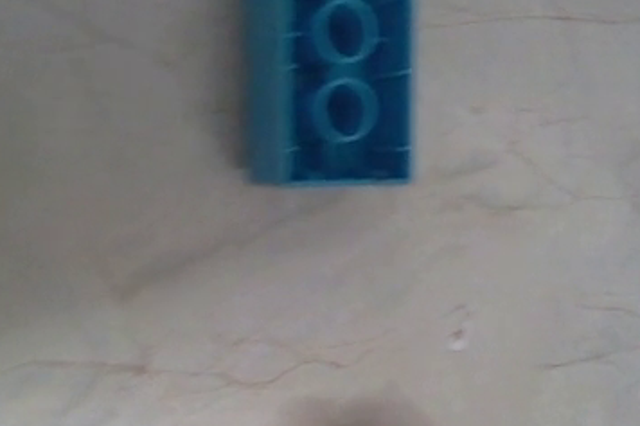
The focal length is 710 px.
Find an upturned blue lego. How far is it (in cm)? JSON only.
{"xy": [331, 22], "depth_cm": 14.7}
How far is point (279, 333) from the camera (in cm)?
17.1
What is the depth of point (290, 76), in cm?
14.5
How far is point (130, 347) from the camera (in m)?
0.157
